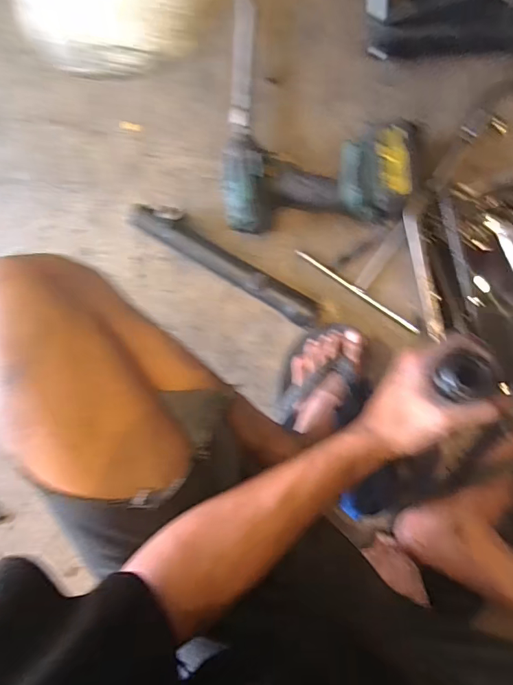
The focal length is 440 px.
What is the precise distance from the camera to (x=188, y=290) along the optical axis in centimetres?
66.3

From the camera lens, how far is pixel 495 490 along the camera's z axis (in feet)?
1.814

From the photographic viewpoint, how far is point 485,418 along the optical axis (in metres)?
0.332

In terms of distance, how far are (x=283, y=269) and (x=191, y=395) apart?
30.6 cm

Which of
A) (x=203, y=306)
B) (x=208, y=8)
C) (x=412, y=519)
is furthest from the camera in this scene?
(x=203, y=306)

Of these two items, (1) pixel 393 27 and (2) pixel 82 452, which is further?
(1) pixel 393 27

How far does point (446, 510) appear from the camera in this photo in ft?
1.838

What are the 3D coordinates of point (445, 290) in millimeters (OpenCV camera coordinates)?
(263, -73, 604)

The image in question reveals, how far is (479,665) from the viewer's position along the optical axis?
0.356 meters

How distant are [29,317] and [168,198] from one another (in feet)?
1.335

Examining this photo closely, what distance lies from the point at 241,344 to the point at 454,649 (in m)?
0.421

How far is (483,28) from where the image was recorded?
618 mm

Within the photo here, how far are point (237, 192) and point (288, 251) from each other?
0.366 ft

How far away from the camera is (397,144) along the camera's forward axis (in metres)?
0.567

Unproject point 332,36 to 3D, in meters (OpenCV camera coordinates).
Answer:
(0.108, -0.438, 0.621)

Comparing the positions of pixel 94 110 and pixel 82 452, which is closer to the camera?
pixel 82 452

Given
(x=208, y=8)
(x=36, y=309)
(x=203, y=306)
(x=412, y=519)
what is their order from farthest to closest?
(x=203, y=306), (x=412, y=519), (x=36, y=309), (x=208, y=8)

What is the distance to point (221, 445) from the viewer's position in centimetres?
39.3

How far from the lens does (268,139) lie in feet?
2.080

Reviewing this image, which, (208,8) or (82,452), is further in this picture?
(82,452)

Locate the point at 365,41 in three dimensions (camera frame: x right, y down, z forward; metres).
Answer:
(0.157, -0.431, 0.622)

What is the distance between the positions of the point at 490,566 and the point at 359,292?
1.222ft

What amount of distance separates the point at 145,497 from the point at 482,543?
40.0 centimetres
